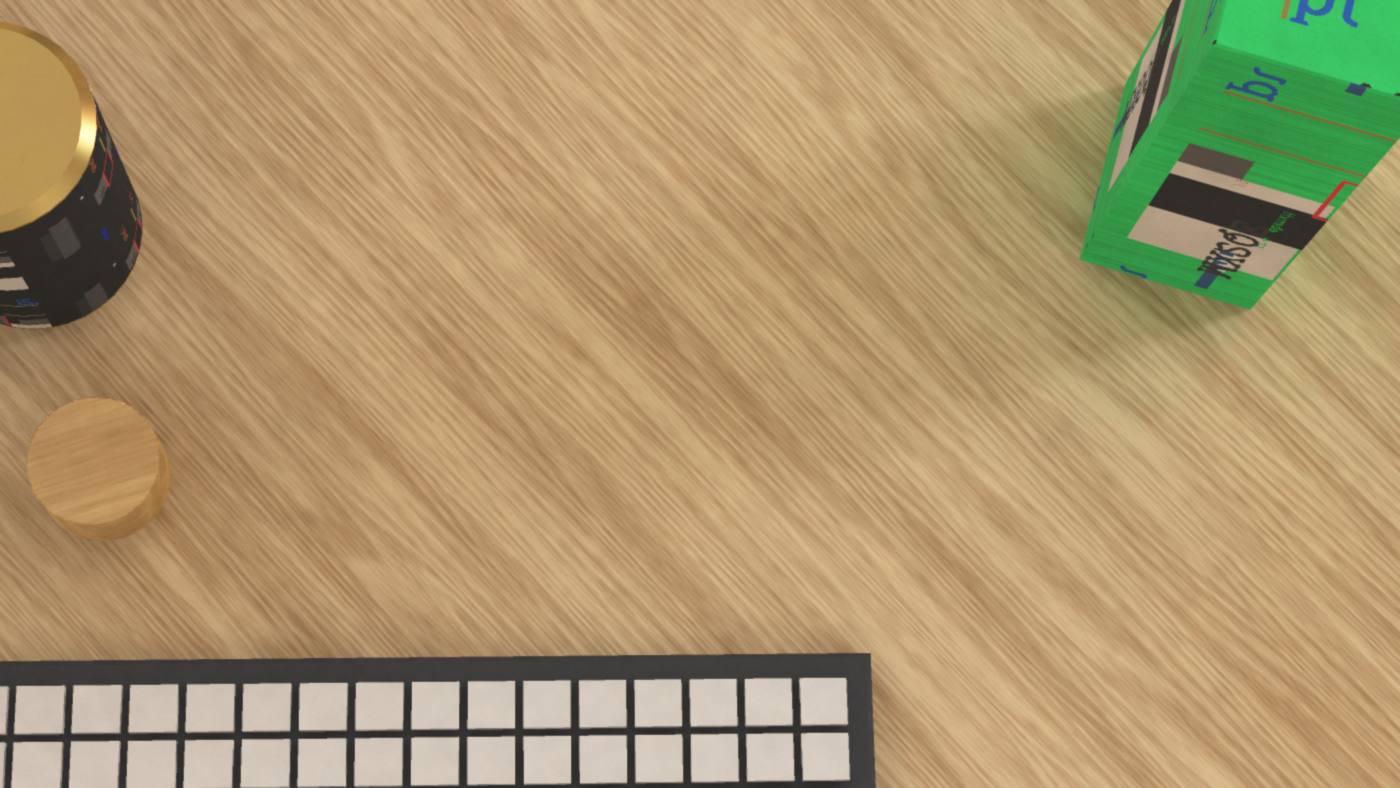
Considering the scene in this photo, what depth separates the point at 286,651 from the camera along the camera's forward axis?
90.2cm

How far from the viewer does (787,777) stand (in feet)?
2.898

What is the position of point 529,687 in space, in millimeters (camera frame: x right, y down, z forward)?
(-58, 100, 886)

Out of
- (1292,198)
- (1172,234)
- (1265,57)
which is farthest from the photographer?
(1172,234)

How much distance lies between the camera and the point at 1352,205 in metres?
0.971

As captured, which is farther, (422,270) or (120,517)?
(422,270)

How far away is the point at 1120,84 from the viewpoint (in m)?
0.979

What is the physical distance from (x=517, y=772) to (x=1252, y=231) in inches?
12.28

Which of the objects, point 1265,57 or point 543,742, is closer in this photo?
point 1265,57

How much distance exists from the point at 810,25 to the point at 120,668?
0.347 meters

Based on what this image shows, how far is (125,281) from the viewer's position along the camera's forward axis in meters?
0.930

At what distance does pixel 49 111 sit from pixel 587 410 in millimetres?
218

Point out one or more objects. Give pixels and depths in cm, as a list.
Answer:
- cylinder [98, 469]: 88.8 cm

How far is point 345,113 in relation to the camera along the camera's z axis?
957 mm

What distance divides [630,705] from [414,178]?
21.2 centimetres

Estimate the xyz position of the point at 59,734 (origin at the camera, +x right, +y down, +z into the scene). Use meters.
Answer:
(-0.216, 0.115, 0.875)

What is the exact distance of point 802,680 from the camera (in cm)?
89.3

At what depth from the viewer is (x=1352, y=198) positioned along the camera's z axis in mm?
972
